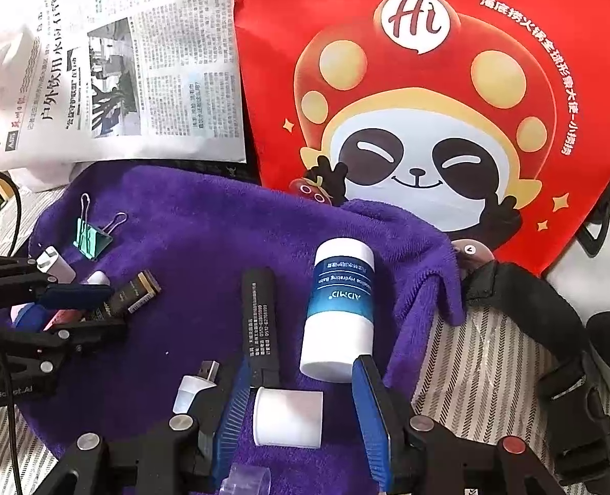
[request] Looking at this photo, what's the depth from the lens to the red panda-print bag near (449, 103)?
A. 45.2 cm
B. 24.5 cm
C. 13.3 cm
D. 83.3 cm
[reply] C
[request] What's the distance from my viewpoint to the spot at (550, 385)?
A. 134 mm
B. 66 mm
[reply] A
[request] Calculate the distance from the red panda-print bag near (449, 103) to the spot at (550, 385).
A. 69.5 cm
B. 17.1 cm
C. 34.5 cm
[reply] B
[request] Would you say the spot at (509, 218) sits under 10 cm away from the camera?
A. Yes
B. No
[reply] B
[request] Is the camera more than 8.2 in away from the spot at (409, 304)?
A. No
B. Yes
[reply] A
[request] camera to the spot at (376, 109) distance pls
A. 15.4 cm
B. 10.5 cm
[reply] A
